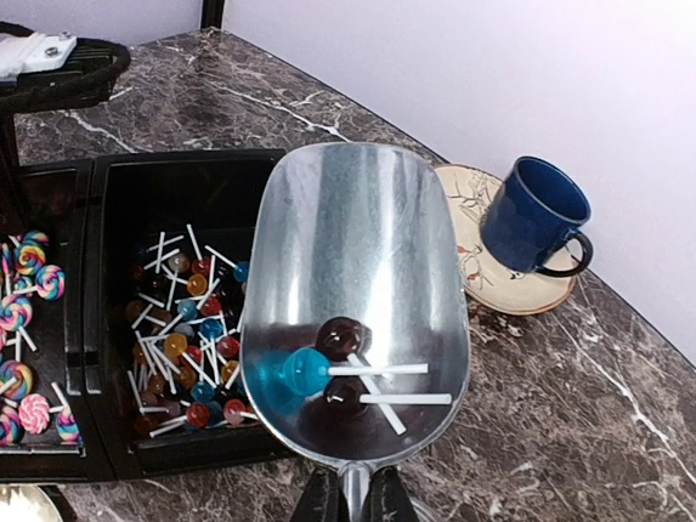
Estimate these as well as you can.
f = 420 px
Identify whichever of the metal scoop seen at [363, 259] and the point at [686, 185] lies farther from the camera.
The point at [686, 185]
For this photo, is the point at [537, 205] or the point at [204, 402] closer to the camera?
The point at [204, 402]
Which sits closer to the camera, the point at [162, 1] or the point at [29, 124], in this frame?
The point at [29, 124]
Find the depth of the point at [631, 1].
29.8 cm
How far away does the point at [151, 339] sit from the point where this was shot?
22.5 cm
